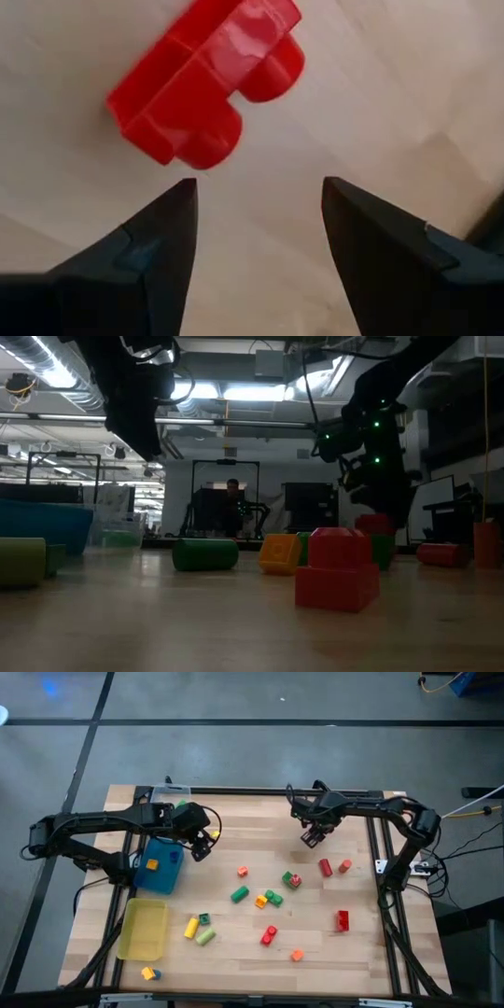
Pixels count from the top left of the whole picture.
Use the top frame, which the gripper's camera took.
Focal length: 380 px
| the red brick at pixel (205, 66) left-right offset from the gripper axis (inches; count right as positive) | -0.6 |
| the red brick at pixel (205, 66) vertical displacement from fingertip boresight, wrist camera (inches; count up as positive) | +1.3 |
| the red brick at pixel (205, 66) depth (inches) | 4.4 |
